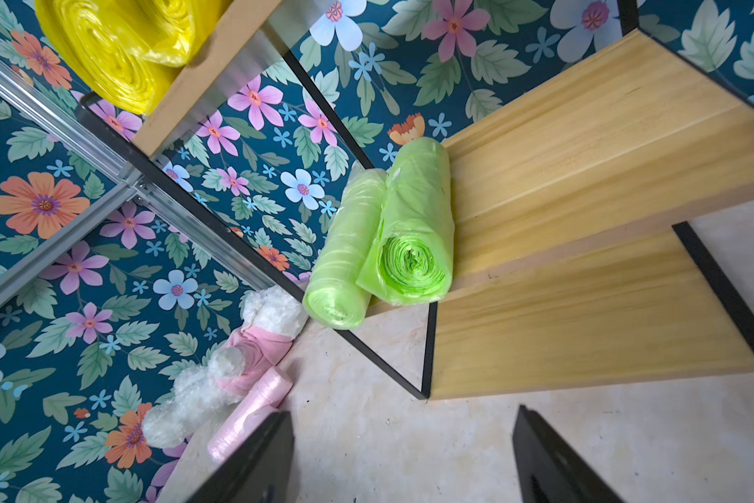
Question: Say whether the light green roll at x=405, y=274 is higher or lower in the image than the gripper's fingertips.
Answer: higher

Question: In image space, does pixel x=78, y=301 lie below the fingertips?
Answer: no

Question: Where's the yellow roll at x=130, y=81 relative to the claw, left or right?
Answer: left

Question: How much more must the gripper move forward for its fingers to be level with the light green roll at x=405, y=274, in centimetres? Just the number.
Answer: 11.6

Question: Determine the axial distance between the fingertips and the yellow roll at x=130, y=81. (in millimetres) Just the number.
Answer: 107

